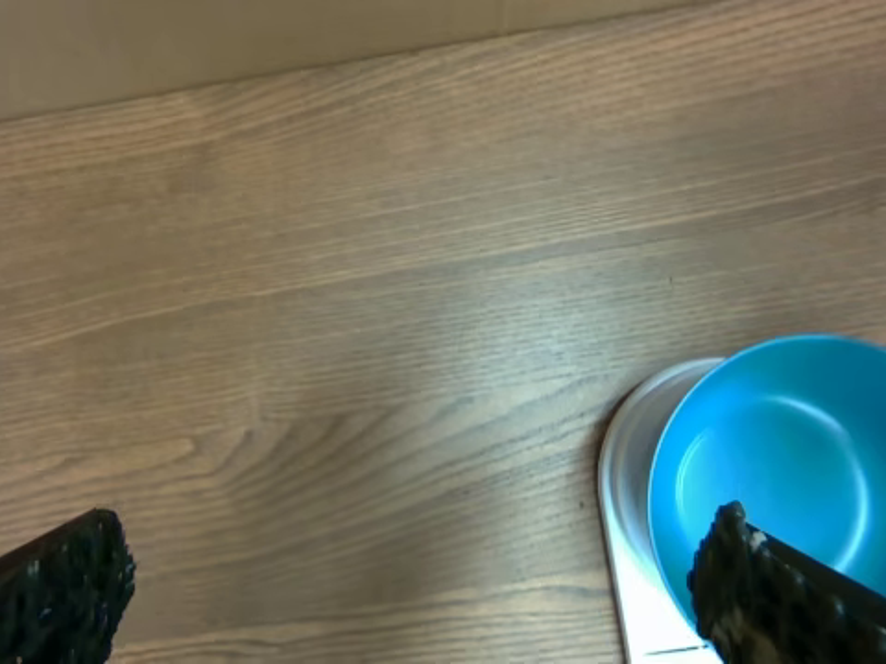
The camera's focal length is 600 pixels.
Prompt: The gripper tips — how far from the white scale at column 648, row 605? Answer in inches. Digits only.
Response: 12.2

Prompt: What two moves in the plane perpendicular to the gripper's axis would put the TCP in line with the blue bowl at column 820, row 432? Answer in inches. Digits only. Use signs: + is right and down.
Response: +8.9, +5.0

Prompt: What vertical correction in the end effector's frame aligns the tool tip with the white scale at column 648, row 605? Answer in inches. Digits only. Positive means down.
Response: +8.8

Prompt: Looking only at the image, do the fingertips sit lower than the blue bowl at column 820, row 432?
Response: yes

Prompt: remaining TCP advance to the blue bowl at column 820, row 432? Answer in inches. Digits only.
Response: 8.2

